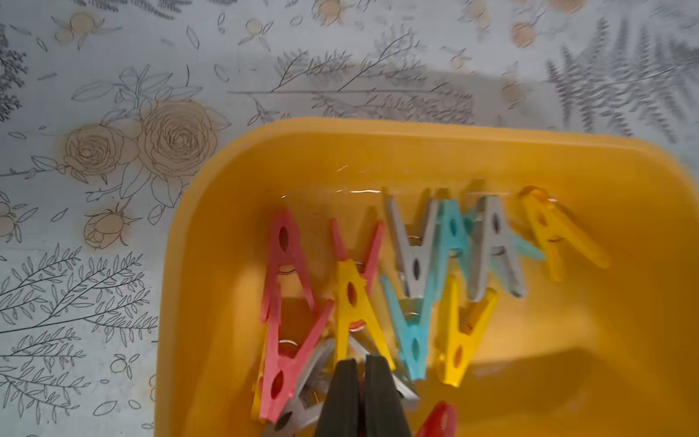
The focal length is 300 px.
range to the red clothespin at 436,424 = 9.7 cm
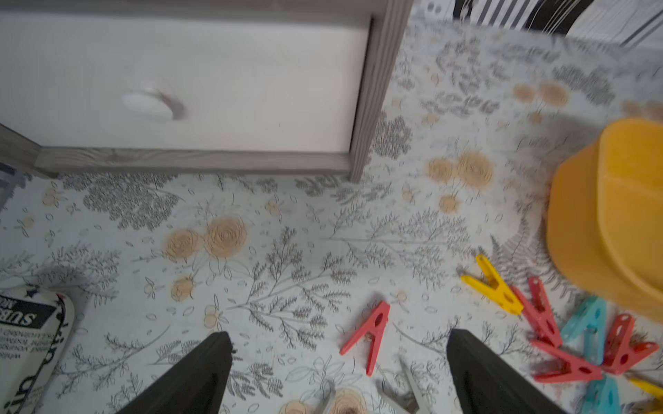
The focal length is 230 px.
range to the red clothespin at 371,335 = 20.0 cm
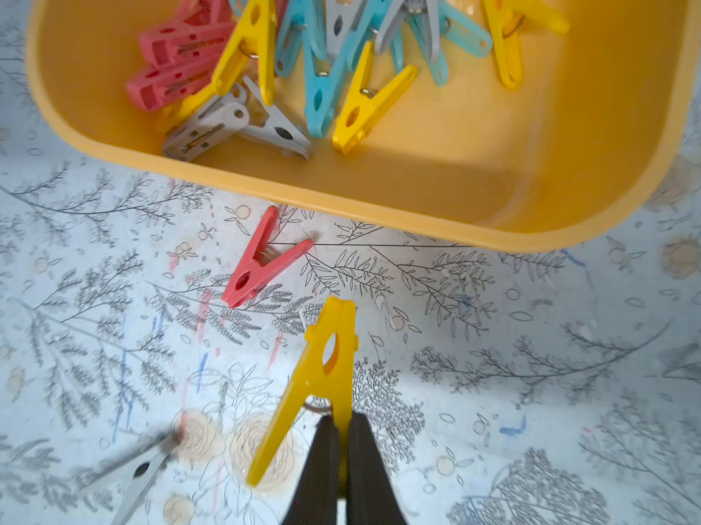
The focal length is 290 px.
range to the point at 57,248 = 18.2 cm
